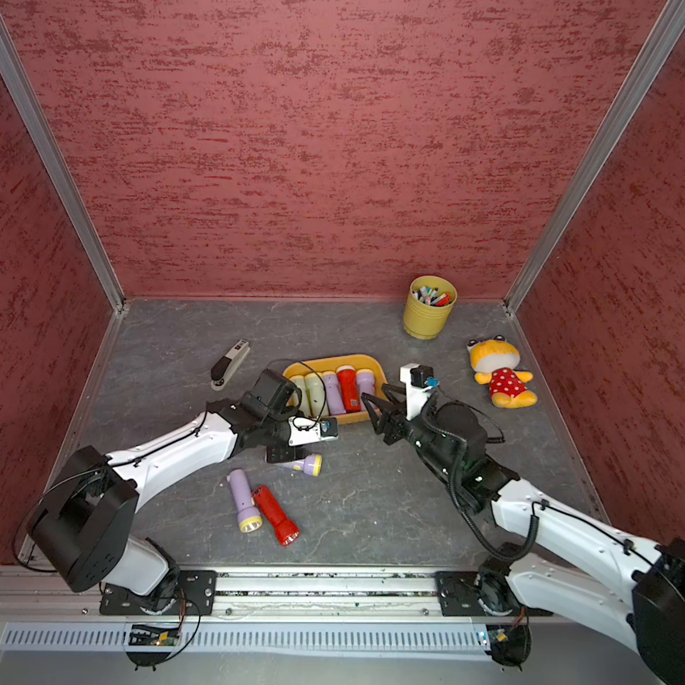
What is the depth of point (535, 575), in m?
0.60
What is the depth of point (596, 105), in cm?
85.0
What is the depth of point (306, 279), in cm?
120.9
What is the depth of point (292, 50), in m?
0.76
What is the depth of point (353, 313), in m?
1.21
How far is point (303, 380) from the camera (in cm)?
99.9
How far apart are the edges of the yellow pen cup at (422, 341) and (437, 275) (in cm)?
17.6
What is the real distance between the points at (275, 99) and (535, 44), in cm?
49.0
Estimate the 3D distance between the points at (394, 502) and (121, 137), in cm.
97.3
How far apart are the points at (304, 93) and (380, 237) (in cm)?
40.2
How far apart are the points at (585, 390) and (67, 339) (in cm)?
124.0
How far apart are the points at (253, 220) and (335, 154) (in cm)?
26.0
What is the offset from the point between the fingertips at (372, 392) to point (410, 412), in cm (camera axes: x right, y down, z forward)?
5.3, 2.6, -7.8
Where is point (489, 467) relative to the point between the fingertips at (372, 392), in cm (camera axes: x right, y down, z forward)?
15.1, 9.4, -16.4
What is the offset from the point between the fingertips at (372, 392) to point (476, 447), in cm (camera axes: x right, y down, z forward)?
11.1, 5.2, -20.9
